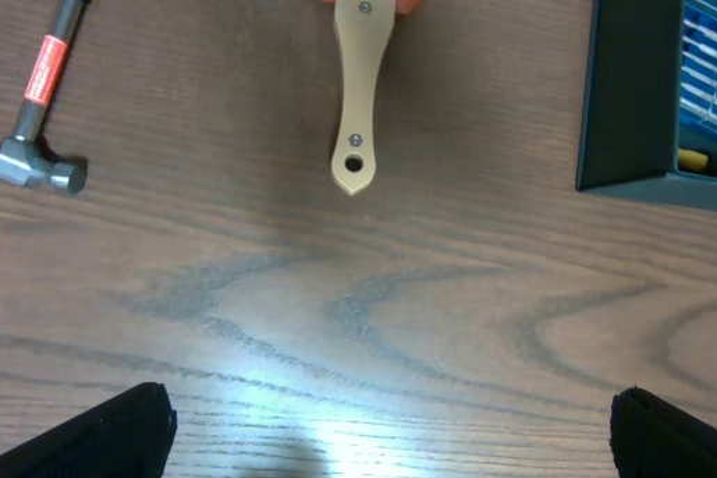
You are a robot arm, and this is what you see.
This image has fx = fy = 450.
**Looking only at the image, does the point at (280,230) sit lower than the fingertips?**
No.

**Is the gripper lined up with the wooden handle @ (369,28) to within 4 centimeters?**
no

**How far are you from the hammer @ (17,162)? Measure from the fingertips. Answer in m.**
It's 0.245 meters.

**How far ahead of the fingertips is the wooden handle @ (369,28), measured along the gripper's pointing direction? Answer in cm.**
21.3 centimeters or so.

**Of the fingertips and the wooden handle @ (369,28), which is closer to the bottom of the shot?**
The fingertips are nearer the bottom of the shot than the wooden handle @ (369,28).

